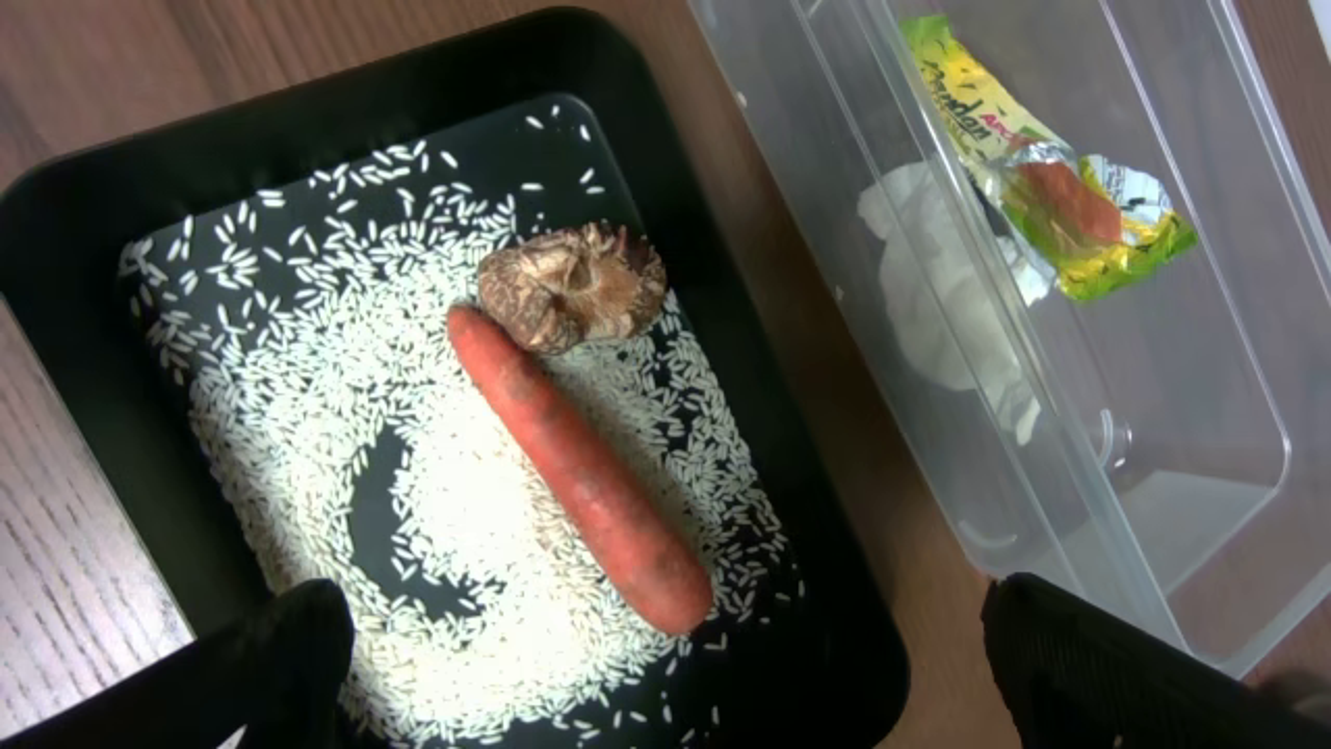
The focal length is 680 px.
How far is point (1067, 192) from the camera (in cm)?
23.3
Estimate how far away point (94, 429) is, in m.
0.172
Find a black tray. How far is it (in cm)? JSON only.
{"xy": [824, 695], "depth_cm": 26.3}
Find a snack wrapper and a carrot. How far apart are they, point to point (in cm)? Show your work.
Snack wrapper: at (1088, 209), depth ≈ 22.9 cm
Carrot: at (645, 558), depth ≈ 22.3 cm
Difference in the image plane ≈ 19.1 cm
Depth difference = 22.9 − 22.3 = 0.6 cm
Total distance = √(difference in the image plane² + depth difference²) = √(19.1² + 0.6²) = 19.1 cm
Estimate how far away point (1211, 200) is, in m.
0.246
